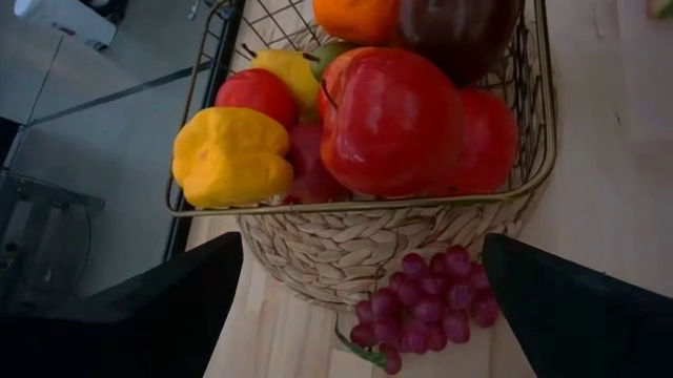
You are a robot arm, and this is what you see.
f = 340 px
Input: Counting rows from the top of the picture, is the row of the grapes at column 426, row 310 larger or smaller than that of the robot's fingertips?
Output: The row number is larger for the grapes at column 426, row 310.
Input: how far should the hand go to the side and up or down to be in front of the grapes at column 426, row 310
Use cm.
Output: The in-plane displacement between the gripper axis and the grapes at column 426, row 310 amounts to 5 cm right and 10 cm down.
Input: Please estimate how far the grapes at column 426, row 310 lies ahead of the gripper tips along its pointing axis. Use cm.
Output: The fingertips would draw even with the grapes at column 426, row 310 after a forward move of 9 cm.
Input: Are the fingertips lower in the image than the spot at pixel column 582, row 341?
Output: No.
